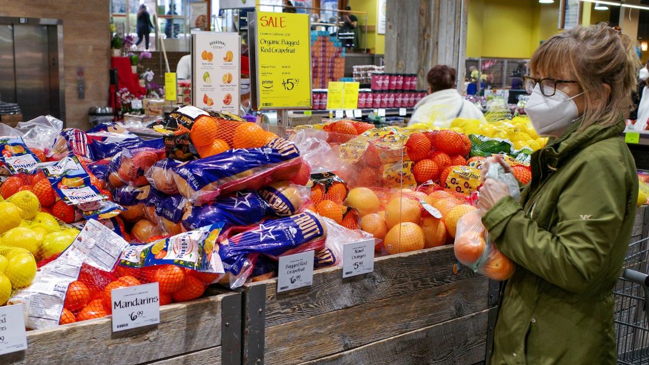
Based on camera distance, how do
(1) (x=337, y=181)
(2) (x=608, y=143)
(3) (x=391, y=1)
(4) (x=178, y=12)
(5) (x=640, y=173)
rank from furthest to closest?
(4) (x=178, y=12) > (3) (x=391, y=1) > (5) (x=640, y=173) > (1) (x=337, y=181) > (2) (x=608, y=143)

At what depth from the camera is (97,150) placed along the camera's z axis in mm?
2685

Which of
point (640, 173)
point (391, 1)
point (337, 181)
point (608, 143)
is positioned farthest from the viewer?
point (391, 1)

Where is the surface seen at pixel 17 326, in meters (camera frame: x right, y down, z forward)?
(-0.66, 0.31, 1.38)

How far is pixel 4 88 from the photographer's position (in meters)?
9.80

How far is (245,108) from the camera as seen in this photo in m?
5.54

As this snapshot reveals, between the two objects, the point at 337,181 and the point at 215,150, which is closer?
the point at 215,150

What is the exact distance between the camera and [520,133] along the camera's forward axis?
3428 mm

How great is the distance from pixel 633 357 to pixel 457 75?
5.89 metres

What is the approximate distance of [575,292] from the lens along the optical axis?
5.42ft

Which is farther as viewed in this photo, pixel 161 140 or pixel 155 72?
pixel 155 72

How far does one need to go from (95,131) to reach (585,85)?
2.24 metres

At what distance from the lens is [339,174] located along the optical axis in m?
2.44

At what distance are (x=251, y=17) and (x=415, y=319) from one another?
1.90 metres

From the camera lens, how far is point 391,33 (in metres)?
8.09

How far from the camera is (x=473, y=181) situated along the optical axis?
2.53 m

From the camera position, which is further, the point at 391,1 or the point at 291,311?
the point at 391,1

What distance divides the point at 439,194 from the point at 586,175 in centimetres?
86

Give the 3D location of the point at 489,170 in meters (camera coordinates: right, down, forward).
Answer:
(0.46, -0.03, 1.81)

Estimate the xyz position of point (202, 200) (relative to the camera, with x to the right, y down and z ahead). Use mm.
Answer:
(-351, 52, 1851)

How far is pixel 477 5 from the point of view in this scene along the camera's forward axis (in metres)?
18.6

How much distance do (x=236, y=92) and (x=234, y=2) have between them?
5.92 m

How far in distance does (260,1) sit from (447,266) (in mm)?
17737
